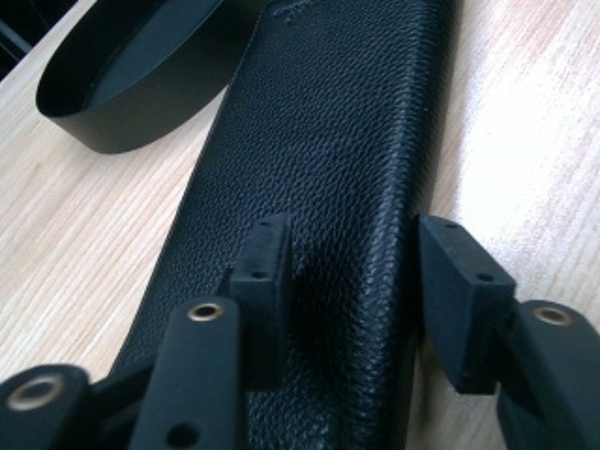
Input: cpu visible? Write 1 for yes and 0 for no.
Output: 0
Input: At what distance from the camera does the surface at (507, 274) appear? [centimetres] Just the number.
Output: 6.9
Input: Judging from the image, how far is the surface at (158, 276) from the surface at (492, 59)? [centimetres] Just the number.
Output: 13.6
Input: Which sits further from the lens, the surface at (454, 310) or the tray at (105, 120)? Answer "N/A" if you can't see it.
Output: tray at (105, 120)
